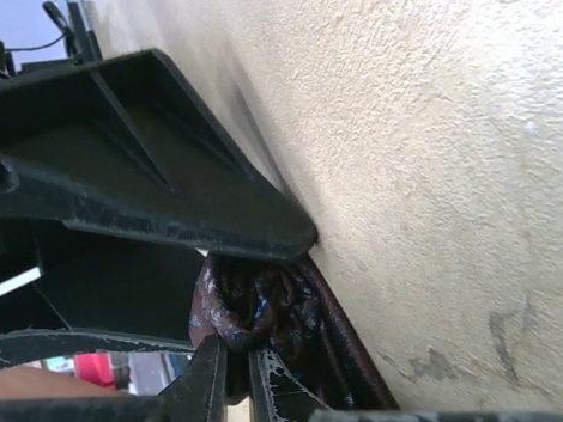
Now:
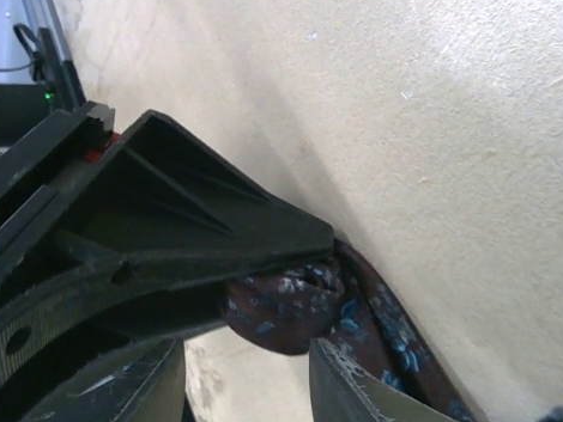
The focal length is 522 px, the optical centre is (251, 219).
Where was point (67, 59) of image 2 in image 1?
[91, 30]
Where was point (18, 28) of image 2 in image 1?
[46, 5]
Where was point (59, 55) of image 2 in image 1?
[85, 28]
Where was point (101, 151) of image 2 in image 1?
moved
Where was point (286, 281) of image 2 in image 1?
moved
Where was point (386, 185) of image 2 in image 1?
[273, 90]
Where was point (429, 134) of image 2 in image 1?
[292, 14]
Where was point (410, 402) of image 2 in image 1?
on the gripper
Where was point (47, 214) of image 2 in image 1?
moved
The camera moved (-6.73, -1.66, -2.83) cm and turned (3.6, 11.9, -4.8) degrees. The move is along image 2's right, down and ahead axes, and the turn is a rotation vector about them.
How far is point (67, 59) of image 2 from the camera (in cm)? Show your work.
In image 1: (91, 30)
Lens distortion: small
Without the rotation = (91, 30) rotated by (-3.6, -11.9, 4.8) degrees = (-15, 34)
Parallax in x = -15 - 67 = -82 px
Pixels from centre = -15 - 251 = -266 px
Depth = (focal length · move right - pixels from centre · move ahead) / parallax = (522 · (-6.73) - (-266) · (-2.83)) / (-82) = (-3513.06 - 752.78) / (-82) = -4265.84 / (-82) = 52.0 cm
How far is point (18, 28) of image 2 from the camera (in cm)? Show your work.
In image 1: (46, 5)
Lens distortion: small
Without the rotation = (46, 5) rotated by (-3.6, -11.9, 4.8) degrees = (-65, 0)
Parallax in x = -65 - 18 = -83 px
Pixels from centre = -65 - 251 = -316 px
Depth = (focal length · move right - pixels from centre · move ahead) / parallax = (522 · (-6.73) - (-316) · (-2.83)) / (-83) = (-3513.06 - 894.28) / (-83) = -4407.34 / (-83) = 53.1 cm
